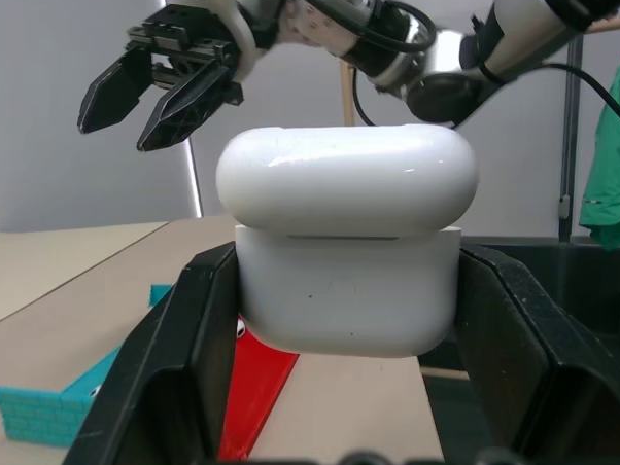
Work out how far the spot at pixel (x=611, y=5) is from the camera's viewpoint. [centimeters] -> approximately 25.9 cm
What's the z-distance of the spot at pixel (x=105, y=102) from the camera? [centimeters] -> approximately 22.9 cm
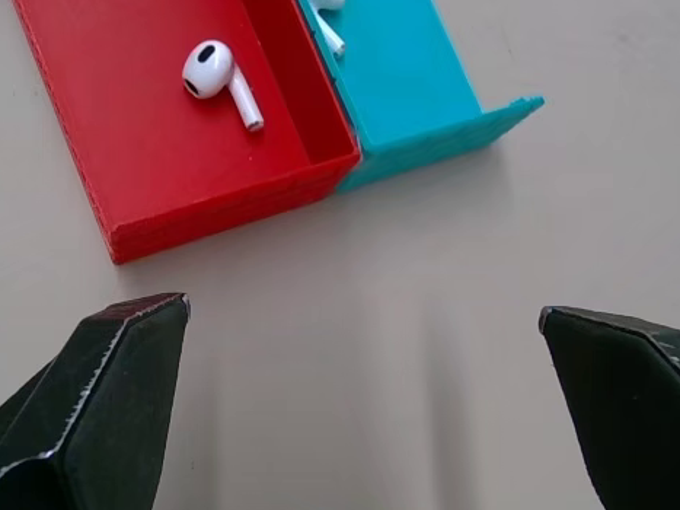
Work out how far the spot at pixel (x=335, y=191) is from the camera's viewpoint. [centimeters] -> approximately 19.3 cm
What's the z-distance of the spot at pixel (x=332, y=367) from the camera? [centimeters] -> approximately 18.0 cm
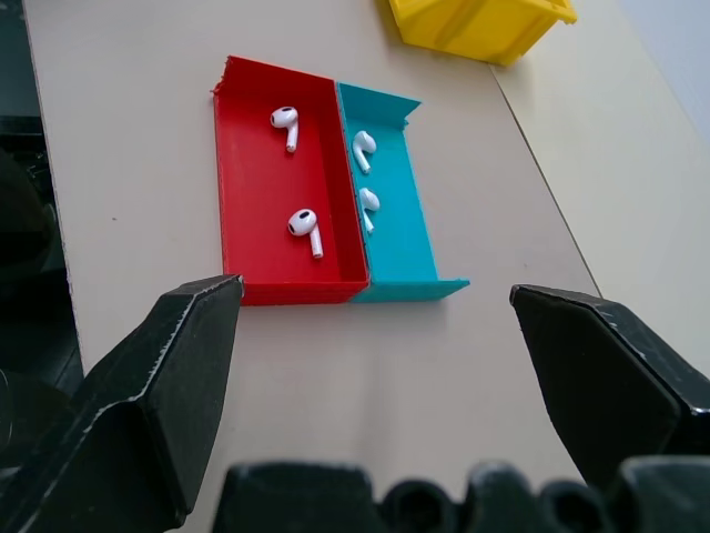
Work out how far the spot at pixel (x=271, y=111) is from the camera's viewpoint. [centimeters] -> approximately 29.7 cm
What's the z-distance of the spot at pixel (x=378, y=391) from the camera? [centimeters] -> approximately 25.5 cm
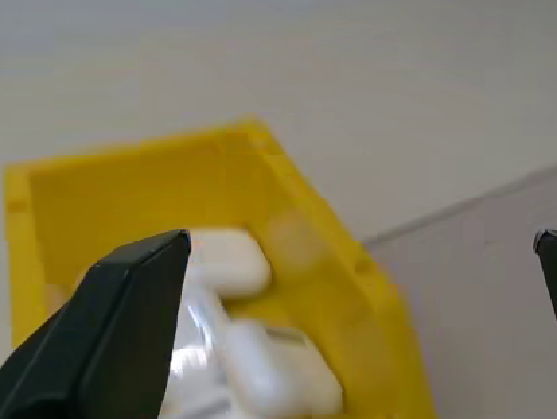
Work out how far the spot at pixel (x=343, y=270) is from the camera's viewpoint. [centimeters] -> approximately 18.6 cm
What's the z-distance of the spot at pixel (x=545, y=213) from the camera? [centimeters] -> approximately 33.4 cm
